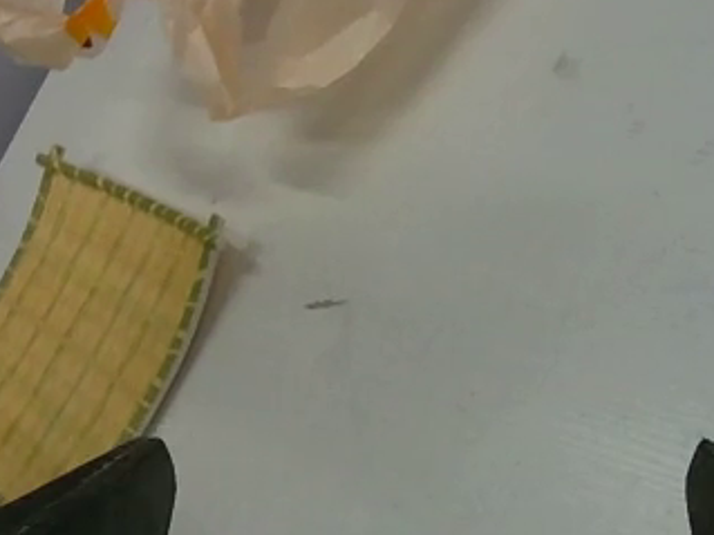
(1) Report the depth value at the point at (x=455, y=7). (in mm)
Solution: 497 mm.
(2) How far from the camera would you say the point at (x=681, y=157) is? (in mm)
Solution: Maybe 374 mm.
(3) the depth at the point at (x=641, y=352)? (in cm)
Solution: Estimated at 34.8 cm.
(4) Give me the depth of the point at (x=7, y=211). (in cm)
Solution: 69.5 cm, roughly.
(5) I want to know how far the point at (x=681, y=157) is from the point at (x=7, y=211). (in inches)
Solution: Roughly 20.3 in.
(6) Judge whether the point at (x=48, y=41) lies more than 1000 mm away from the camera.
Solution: No
